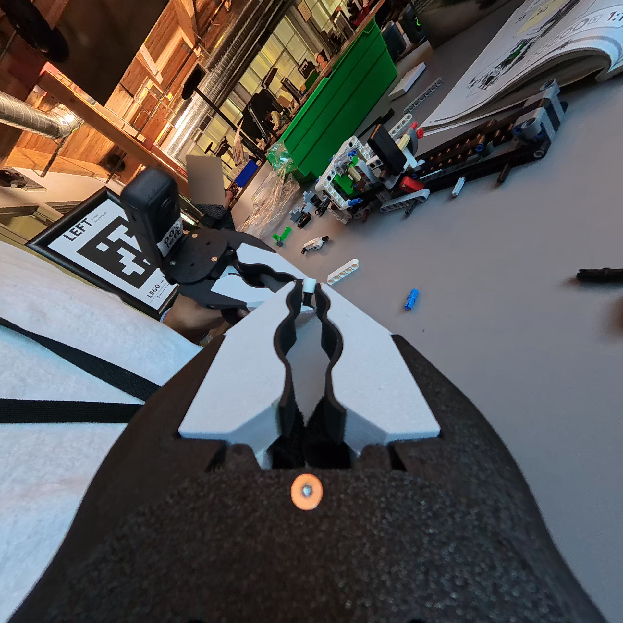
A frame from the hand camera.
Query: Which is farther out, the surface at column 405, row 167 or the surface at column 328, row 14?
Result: surface at column 328, row 14
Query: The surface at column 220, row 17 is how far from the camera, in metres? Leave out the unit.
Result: 4.91
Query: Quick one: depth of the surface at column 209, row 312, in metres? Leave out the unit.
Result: 0.31
